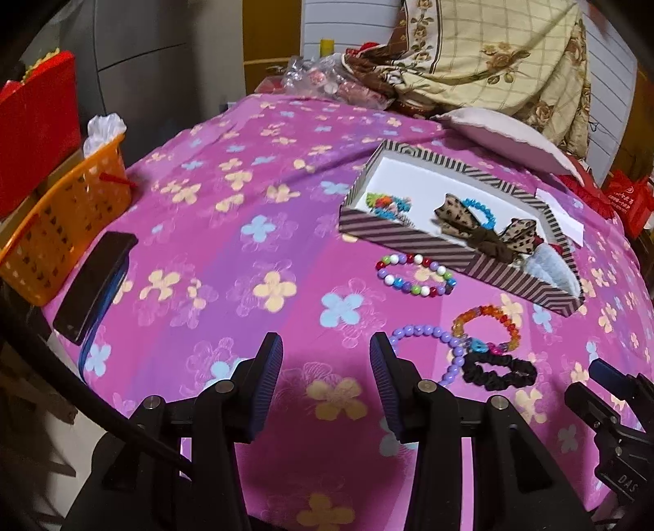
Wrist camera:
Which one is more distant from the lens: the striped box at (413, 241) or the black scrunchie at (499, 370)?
striped box
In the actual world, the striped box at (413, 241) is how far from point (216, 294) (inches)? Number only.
7.9
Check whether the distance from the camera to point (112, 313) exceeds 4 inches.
yes
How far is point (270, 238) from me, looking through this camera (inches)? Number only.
10.5
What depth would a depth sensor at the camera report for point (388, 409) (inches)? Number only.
3.2
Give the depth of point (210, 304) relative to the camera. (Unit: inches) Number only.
8.4
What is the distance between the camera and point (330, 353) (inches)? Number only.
7.5
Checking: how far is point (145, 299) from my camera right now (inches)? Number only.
8.3
